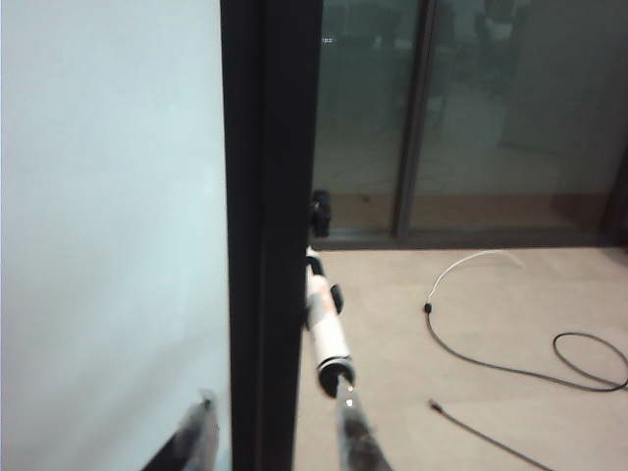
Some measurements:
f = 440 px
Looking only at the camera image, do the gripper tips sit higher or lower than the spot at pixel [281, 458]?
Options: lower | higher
higher
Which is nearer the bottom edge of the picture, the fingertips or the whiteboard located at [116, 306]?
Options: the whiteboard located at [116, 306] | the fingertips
the fingertips
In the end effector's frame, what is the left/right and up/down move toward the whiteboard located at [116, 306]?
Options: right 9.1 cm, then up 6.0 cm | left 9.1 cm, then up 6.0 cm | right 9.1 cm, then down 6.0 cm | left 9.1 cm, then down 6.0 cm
left 9.1 cm, then down 6.0 cm
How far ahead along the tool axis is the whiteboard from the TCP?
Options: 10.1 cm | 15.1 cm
10.1 cm
